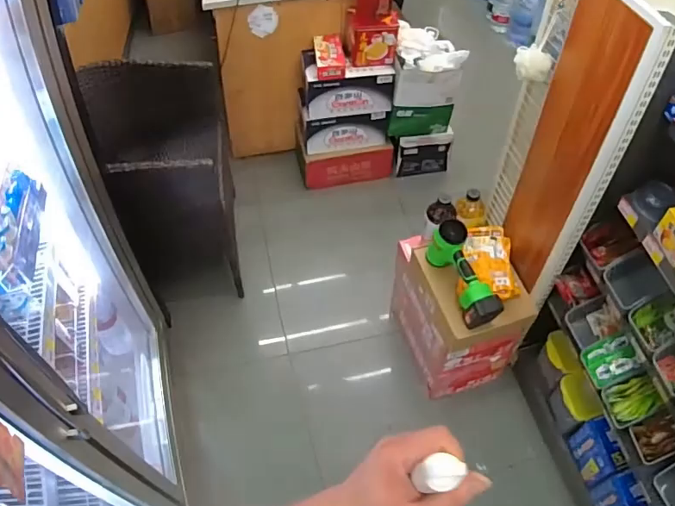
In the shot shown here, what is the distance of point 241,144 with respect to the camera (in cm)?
243.4

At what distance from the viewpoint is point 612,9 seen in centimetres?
84.3

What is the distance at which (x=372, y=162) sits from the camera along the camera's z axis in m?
2.50

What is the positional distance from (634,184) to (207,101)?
1476 mm

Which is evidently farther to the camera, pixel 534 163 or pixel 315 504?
pixel 534 163

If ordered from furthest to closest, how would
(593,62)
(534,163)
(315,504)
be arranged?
(534,163), (593,62), (315,504)

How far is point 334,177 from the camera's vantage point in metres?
2.62

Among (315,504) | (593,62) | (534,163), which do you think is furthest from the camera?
(534,163)

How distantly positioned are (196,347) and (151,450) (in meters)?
0.55

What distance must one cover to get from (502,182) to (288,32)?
3.598ft

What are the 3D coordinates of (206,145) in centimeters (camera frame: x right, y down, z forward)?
(-49.8, -38.9, 190.8)

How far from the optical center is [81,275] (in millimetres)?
1384

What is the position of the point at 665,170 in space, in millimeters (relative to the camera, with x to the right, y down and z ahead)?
(784, -197, 1094)

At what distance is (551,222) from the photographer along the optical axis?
49.98 inches

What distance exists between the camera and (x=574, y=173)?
1.12m

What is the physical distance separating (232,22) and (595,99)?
4.828 ft

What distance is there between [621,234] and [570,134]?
28.9 centimetres

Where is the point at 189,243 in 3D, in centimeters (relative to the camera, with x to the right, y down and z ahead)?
(-58.2, -3.1, 202.6)

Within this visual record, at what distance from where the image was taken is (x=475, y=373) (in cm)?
170.6

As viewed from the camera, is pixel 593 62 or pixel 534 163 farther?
pixel 534 163

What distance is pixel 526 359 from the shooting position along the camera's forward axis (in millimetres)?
1763

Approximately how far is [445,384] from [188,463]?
2.956 feet
